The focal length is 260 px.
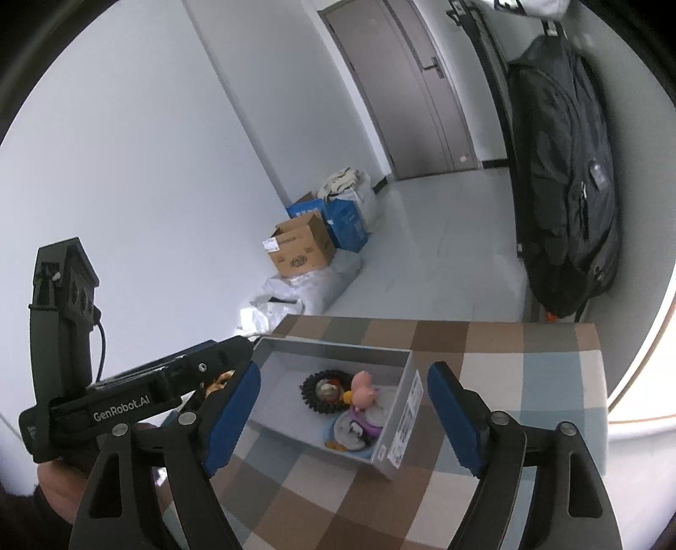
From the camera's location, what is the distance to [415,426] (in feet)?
0.661

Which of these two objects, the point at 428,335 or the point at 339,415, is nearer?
the point at 339,415

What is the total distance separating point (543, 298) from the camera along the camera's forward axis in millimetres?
373

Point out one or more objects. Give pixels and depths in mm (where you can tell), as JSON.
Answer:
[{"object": "box", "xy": [338, 351], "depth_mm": 241}, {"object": "bracelet", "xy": [326, 391]}]

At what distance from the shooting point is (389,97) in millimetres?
1792

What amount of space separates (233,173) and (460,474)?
1.290 meters

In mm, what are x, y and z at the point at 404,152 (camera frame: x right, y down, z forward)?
(549, -1302, 2119)

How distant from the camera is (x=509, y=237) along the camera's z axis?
1.014m

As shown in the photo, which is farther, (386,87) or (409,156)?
(409,156)

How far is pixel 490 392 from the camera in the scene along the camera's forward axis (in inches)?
7.60

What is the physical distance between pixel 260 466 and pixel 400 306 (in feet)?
2.688

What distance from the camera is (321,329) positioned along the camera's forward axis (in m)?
0.363

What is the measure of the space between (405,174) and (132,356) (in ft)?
8.137

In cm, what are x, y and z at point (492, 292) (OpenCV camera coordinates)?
(52.5, -0.4, 82.3)

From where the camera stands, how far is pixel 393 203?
187.4cm

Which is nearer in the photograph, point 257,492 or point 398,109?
point 257,492

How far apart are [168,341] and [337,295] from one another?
2.482ft

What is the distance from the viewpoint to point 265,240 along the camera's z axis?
48.26 inches
